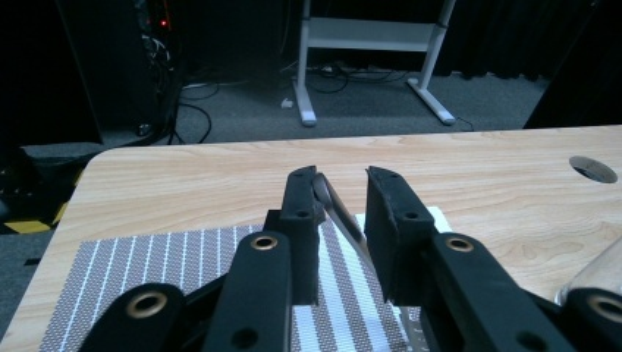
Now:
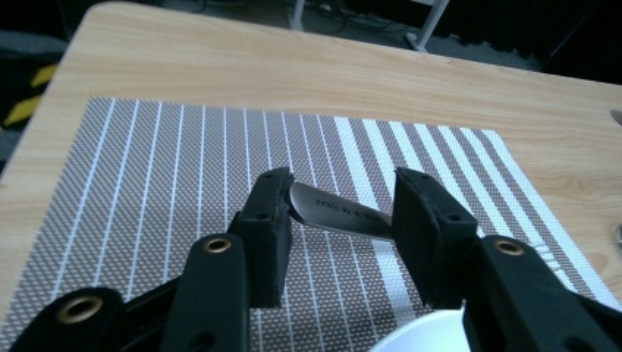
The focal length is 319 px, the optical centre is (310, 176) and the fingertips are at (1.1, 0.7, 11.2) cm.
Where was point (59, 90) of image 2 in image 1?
[59, 240]
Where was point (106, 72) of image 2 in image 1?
[95, 216]
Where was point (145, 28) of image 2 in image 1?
[130, 168]
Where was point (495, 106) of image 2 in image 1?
[442, 178]
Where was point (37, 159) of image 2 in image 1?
[35, 305]
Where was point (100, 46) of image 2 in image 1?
[93, 193]
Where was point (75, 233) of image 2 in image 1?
out of view
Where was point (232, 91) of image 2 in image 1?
[195, 214]
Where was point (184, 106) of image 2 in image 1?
[153, 236]
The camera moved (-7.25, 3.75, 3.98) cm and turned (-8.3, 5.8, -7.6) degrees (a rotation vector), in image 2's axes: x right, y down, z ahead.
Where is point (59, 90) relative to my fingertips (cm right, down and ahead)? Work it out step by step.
Same point in image 1: (59, 240)
Lens distortion: small
Corrected for the turn = (59, 240) rotated by (8.3, -5.8, 7.6) degrees = (2, 158)
Parallax in y = 158 - 90 = 68 px
Pixels from centre = 158 - 176 = -18 px
Depth = (focal length · move down - pixels from centre · move ahead) / parallax = (319 · 3.75 - (-18) · 3.98) / 68 = (1196.25 - (-71.64)) / 68 = 1267.89 / 68 = 18.6 cm
Right of the camera ≈ -14.8 cm
Down from the camera ≈ -5.1 cm
Offset = (right, down, depth) - fingertips = (-14.8, -5.1, 18.6) - (1.1, 0.7, 11.2) = (-15.9, -5.8, 7.4) cm
Is that point where the fingertips would close? no
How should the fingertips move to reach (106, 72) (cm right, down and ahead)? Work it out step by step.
Same point in image 1: (95, 216)
Lens distortion: small
Corrected for the turn = (95, 216) rotated by (8.3, -5.8, 7.6) degrees = (44, 138)
Parallax in y = 138 - 72 = 66 px
Pixels from centre = 138 - 176 = -38 px
Depth = (focal length · move down - pixels from centre · move ahead) / parallax = (319 · 3.75 - (-38) · 3.98) / 66 = (1196.25 - (-151.24)) / 66 = 1347.49 / 66 = 20.4 cm
Right of the camera ≈ -13.2 cm
Down from the camera ≈ -6.8 cm
Offset = (right, down, depth) - fingertips = (-13.2, -6.8, 20.4) - (1.1, 0.7, 11.2) = (-14.3, -7.5, 9.2) cm
Is that point where the fingertips would close? no
